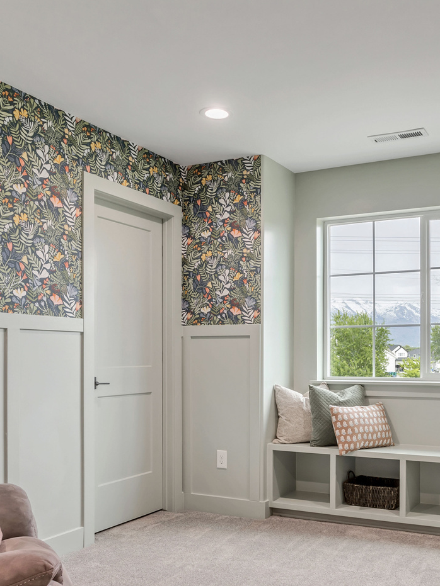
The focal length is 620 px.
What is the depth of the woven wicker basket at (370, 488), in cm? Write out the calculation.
Edges: (342, 487), (399, 495)
True size ≈ 37.0 cm
Apparent size = √((399 - 342)² + (495 - 487)²) = 58 px
Depth = focal length · true size / apparent size = 620 · 37.0 / 58 = 395.5 cm
